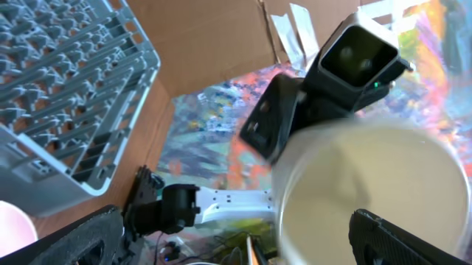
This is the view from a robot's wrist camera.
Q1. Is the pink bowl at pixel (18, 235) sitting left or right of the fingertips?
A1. Left, that's it.

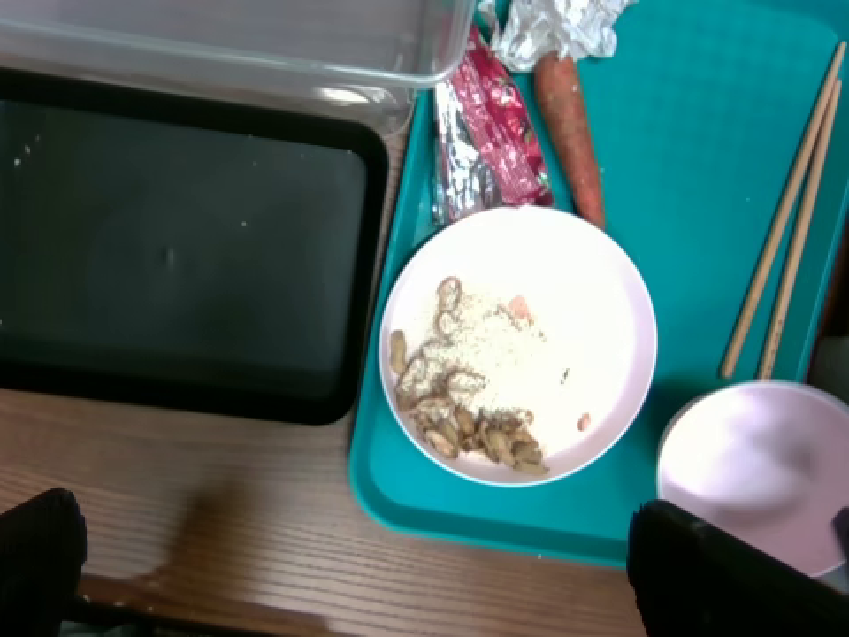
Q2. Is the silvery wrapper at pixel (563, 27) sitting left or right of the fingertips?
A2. Right, that's it.

